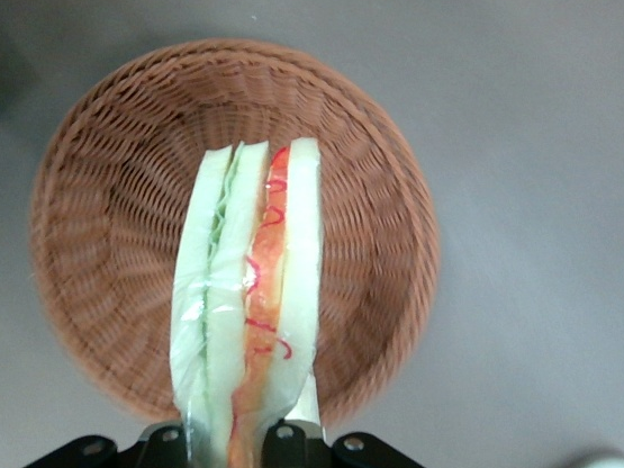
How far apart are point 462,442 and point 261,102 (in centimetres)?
33.0

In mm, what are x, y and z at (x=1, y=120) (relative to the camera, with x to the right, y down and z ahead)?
(-260, -95, 355)

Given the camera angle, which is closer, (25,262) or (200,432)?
(200,432)

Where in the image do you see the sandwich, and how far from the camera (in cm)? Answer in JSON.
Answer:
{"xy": [246, 304], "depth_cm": 12.7}

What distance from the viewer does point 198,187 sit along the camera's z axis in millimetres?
147

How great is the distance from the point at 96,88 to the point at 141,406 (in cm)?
23.8

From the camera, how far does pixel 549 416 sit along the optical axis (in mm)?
372

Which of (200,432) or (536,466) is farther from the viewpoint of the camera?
(536,466)

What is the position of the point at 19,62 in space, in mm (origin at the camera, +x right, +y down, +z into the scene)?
(-238, -140, 345)

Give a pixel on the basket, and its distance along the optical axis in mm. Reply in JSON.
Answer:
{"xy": [96, 213], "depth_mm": 340}

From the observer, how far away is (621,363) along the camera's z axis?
360 millimetres

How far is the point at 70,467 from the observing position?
0.10m

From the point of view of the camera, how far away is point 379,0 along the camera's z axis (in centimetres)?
32.1

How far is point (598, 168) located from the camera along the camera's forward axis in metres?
0.33

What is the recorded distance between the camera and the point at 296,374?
0.12 metres

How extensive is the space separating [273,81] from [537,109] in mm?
198

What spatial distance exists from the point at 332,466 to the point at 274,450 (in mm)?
15

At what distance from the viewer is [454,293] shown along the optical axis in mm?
358

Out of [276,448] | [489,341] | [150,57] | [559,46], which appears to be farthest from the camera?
[489,341]
